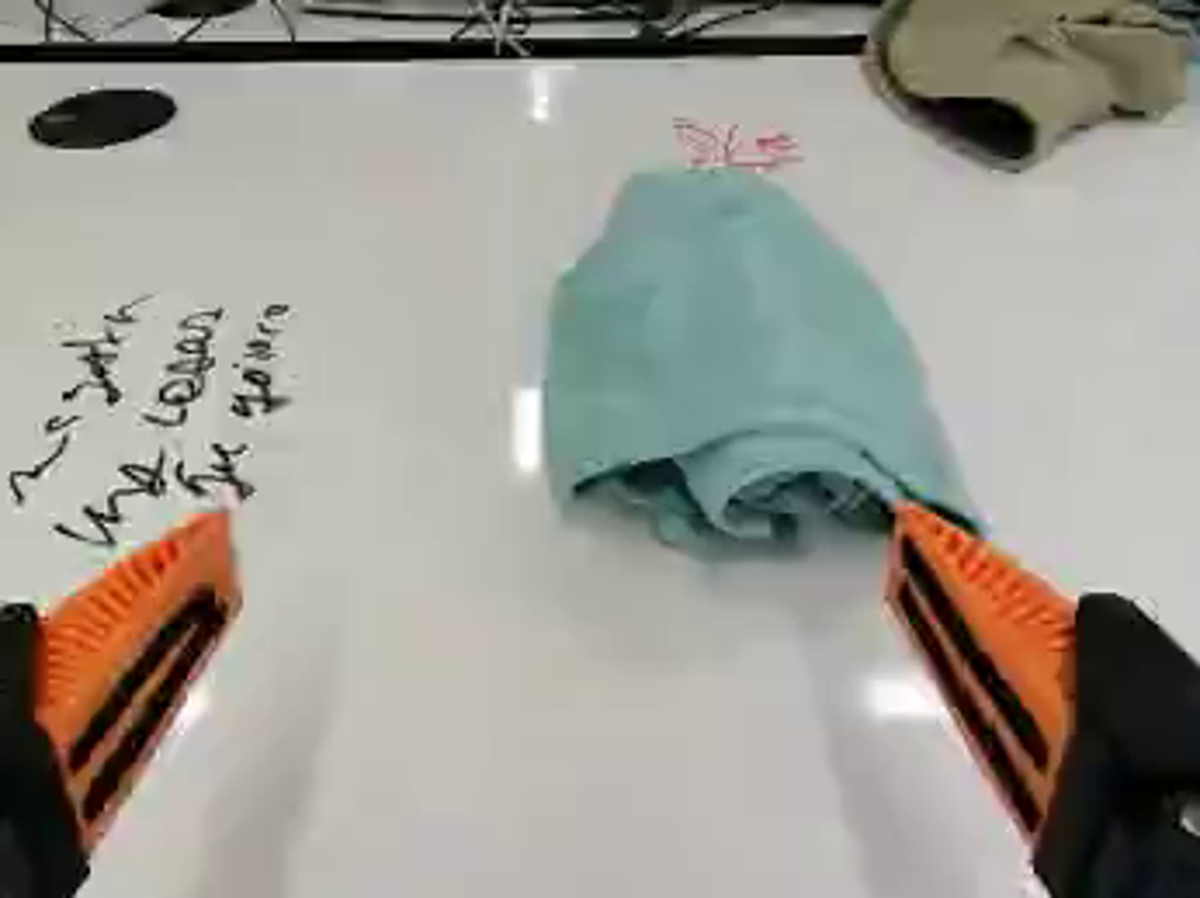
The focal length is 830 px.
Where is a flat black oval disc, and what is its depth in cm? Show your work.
Pixel: (105, 116)
Edges: (29, 117), (171, 117)
Size in the image = 171 - 29 = 142 px
Physical size: about 8.8 cm
Distance from the camera = focal length * physical size / size in the image = 830 * 8.8 / 142 = 51.4 cm
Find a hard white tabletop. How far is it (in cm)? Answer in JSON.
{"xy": [452, 878], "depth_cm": 20.6}
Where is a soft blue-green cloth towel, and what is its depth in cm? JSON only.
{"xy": [743, 358], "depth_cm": 27.4}
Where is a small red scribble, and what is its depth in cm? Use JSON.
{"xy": [730, 143], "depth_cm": 52.4}
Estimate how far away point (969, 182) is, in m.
0.488
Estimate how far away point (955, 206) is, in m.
0.466
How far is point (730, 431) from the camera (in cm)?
24.9
